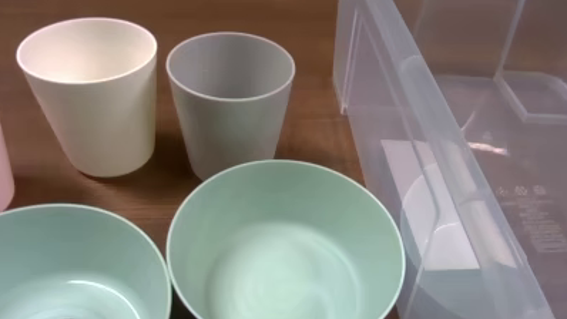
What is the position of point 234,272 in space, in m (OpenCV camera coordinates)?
(-0.028, 0.066, 0.268)

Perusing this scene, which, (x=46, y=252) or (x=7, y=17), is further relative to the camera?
(x=7, y=17)

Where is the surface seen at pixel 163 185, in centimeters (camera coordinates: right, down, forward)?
(-8.1, 1.8, 31.8)

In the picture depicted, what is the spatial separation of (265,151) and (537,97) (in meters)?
0.297

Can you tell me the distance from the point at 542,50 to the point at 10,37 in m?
0.504

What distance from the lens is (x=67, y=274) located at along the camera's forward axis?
254 mm

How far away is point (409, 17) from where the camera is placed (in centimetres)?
41.4

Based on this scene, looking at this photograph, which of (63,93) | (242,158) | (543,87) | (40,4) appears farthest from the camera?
(40,4)

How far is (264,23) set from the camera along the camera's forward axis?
50.8cm

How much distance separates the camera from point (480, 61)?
1.464ft

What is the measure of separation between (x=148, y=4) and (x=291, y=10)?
0.512 feet

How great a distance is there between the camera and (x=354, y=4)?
319 millimetres

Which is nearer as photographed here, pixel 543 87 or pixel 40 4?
pixel 543 87

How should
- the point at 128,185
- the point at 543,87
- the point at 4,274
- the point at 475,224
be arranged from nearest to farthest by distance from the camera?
the point at 475,224 → the point at 4,274 → the point at 128,185 → the point at 543,87

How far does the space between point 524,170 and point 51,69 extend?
347 millimetres

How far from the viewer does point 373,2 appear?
0.818ft

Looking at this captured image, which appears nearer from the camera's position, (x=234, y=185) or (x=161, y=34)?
(x=234, y=185)

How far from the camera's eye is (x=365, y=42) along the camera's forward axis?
0.297 meters

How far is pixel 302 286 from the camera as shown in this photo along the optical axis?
10.41 inches

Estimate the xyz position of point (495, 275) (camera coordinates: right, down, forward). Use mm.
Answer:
(58, 32, 122)

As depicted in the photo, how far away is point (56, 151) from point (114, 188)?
0.058 m

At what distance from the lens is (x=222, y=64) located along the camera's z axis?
31.4 centimetres

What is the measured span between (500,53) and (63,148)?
0.389m
